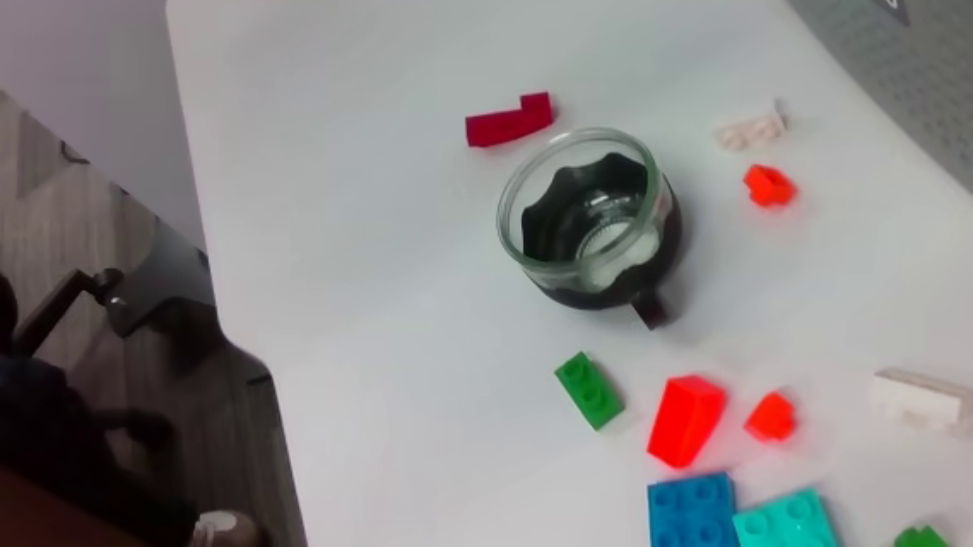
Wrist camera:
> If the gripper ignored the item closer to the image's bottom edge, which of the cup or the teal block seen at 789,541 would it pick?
the cup
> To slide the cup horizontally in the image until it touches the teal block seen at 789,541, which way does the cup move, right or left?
right
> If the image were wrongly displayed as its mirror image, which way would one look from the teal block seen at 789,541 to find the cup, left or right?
right
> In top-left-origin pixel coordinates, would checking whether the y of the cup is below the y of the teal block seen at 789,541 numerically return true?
yes
